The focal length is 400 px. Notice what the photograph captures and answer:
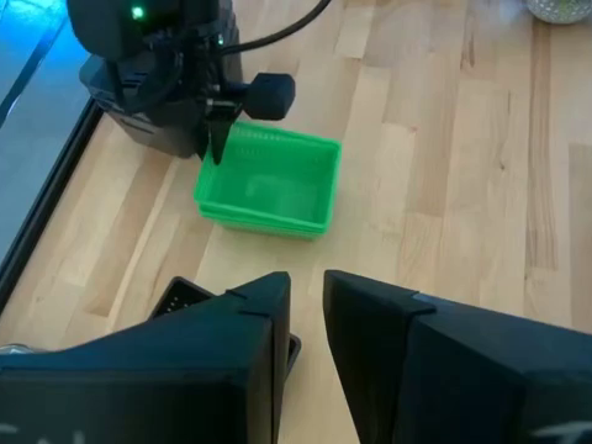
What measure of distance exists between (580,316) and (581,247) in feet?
0.273

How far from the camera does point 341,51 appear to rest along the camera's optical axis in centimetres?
63.3

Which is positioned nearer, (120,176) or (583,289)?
(583,289)

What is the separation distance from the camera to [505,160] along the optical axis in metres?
0.534

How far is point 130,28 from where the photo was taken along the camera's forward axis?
0.991 feet

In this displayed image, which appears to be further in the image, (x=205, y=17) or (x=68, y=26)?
(x=68, y=26)

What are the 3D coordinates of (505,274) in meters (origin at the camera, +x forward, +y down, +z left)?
(0.469, 0.060, -0.236)

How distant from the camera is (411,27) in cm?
64.4

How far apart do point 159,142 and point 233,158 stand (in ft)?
0.375

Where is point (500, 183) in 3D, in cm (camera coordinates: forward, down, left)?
(52.1, -4.9, -25.5)

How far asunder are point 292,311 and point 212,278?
10.7 centimetres

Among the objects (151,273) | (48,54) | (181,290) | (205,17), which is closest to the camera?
(205,17)

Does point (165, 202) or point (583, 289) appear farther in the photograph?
point (165, 202)

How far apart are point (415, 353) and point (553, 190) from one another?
1.774 ft

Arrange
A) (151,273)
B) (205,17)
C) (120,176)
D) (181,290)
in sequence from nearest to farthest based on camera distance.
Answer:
1. (205,17)
2. (181,290)
3. (151,273)
4. (120,176)

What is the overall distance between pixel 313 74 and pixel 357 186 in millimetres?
208

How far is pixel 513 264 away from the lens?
1.553 ft

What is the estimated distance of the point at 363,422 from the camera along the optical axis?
8.7cm

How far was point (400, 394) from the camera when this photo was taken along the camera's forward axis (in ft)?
0.229

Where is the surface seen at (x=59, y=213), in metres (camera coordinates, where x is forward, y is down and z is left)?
(0.540, -0.011, 0.336)

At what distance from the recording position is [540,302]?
1.487 ft

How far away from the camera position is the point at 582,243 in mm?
481

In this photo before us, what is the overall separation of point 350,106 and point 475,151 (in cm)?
17.8
